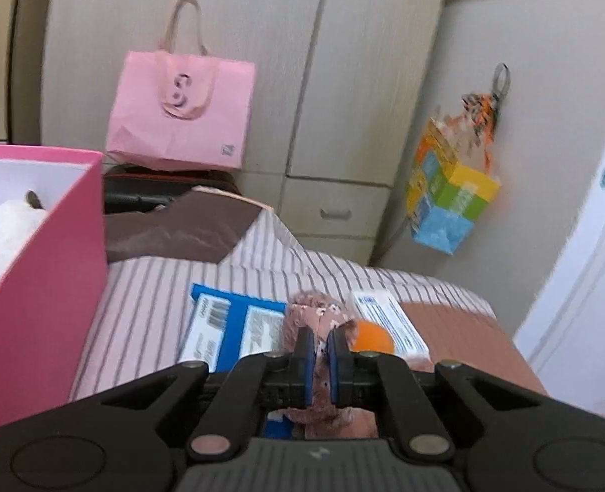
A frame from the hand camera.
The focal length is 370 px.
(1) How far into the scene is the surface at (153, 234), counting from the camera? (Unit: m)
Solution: 0.406 meters.
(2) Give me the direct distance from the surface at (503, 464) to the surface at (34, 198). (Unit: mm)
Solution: approx 305 millimeters
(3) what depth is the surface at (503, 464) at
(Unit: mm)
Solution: Roughly 49 millimeters.
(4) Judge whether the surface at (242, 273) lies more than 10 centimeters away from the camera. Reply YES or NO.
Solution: YES
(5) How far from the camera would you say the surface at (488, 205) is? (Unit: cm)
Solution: 71.1 centimeters, roughly.
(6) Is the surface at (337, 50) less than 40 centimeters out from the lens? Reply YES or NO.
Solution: NO
